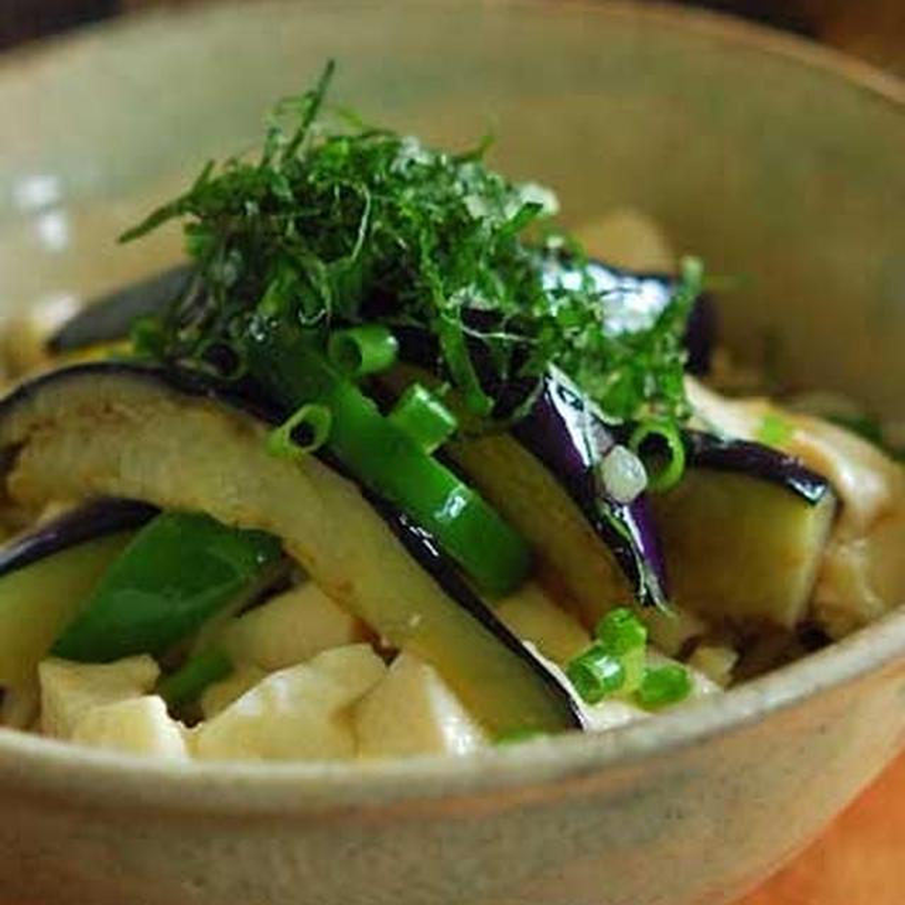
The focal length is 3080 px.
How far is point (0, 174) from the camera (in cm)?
38.4
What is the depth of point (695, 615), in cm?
30.8
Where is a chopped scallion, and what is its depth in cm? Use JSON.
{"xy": [362, 349], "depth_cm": 29.8}
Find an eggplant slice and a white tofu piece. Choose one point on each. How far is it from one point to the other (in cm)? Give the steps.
Eggplant slice: at (744, 532), depth ≈ 30.3 cm
White tofu piece: at (294, 711), depth ≈ 28.6 cm
Offset in the image plane ≈ 4.6 cm
Depth offset = 30.3 − 28.6 = 1.7 cm
Straight-line distance = √(offset in the image plane² + depth offset²) = √(4.6² + 1.7²) = 4.9 cm
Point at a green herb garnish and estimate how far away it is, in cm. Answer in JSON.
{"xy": [399, 267], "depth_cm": 30.5}
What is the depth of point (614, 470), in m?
0.296
